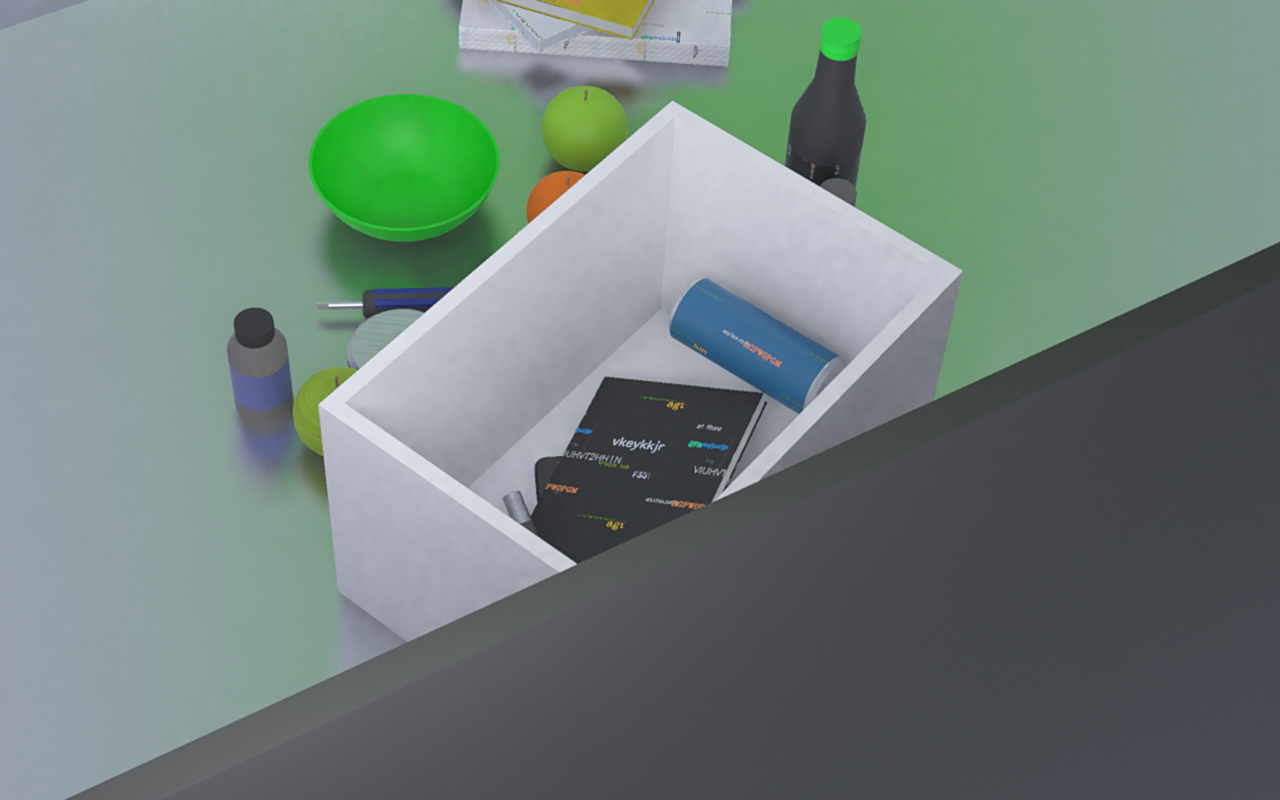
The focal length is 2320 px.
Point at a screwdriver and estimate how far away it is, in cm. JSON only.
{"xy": [390, 300], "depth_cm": 184.9}
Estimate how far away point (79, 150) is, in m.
1.972
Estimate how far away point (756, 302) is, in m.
1.793
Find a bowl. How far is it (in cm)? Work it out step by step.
Pixel: (404, 166)
Edges: (309, 168), (499, 168)
Apparent size = 499 - 309 = 190 px
True size ≈ 15.7 cm
Distance from the camera = focal length · true size / apparent size = 2320 · 15.7 / 190 = 191.7 cm
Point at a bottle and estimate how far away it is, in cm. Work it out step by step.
Pixel: (259, 367)
Edges: (230, 368), (288, 360)
Apparent size = √((288 - 230)² + (368 - 360)²) = 59 px
True size ≈ 4.4 cm
Distance from the camera = focal length · true size / apparent size = 2320 · 4.4 / 59 = 173.0 cm
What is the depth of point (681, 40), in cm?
205.1
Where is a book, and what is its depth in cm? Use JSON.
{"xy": [643, 462], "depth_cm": 173.1}
